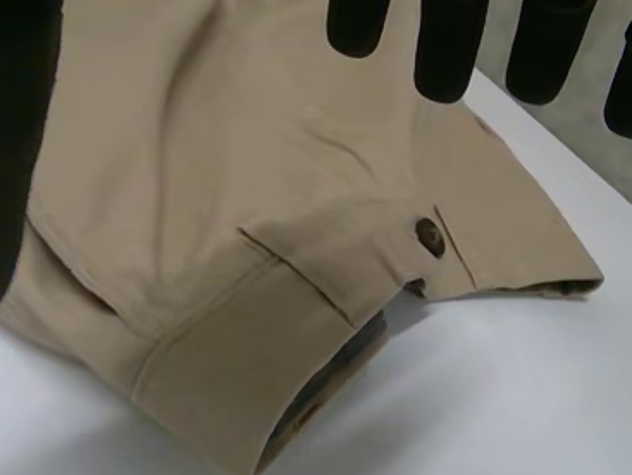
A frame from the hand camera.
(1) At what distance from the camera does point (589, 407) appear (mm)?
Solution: 332 mm.
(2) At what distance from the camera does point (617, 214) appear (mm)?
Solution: 581 mm.
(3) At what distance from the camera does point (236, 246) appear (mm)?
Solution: 264 mm.
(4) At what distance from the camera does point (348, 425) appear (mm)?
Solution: 250 mm.
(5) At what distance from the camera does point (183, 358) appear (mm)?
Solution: 220 mm.
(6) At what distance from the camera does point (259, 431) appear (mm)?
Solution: 210 mm.
